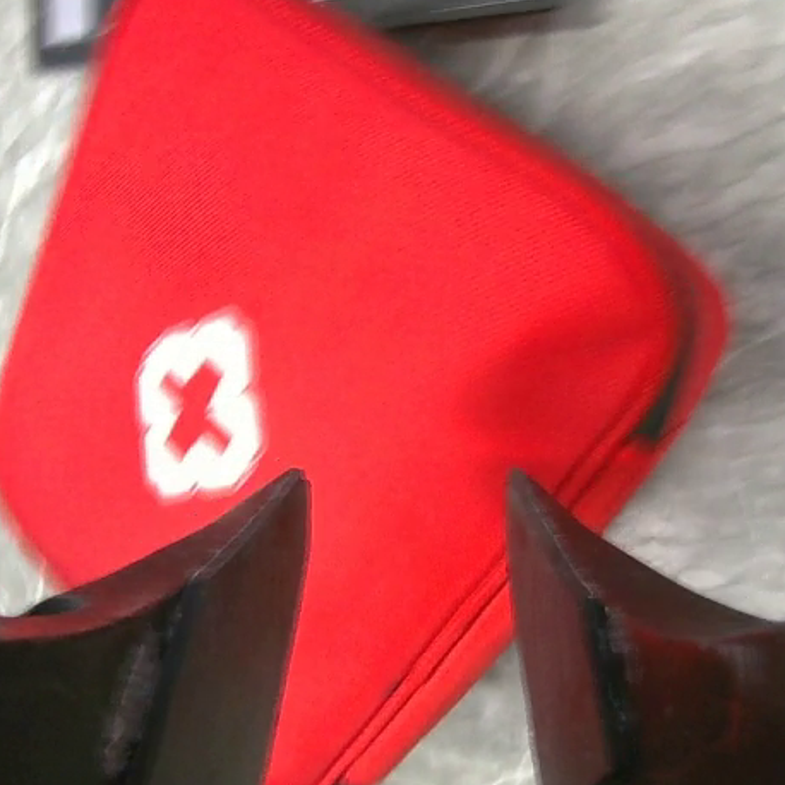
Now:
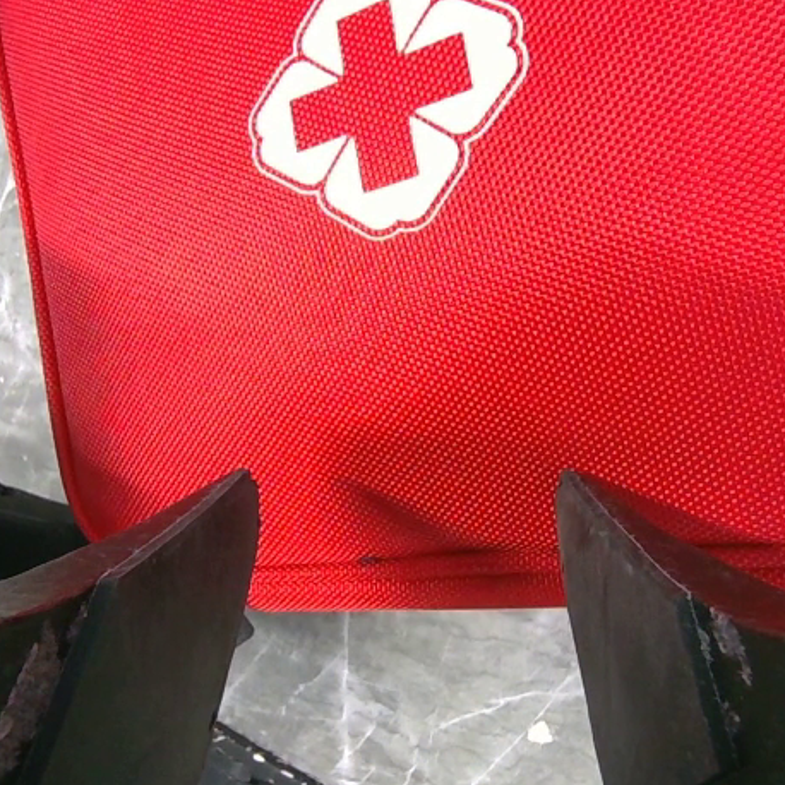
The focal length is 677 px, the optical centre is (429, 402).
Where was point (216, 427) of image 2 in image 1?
hidden
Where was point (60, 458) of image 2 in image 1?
hidden
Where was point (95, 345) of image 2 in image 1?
hidden
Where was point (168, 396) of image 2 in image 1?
hidden
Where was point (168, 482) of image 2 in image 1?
hidden
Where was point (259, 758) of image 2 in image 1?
out of view
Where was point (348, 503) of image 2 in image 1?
hidden
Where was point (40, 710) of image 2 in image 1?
on the gripper
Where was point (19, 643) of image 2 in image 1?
on the gripper
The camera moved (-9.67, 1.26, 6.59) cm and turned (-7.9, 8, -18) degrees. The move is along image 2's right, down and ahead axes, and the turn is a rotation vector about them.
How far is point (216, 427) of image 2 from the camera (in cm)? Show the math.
Same point in image 1: hidden, so can't triangulate
Depth: about 18.3 cm
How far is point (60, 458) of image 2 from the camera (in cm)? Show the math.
Same point in image 1: hidden, so can't triangulate
Depth: about 20.6 cm
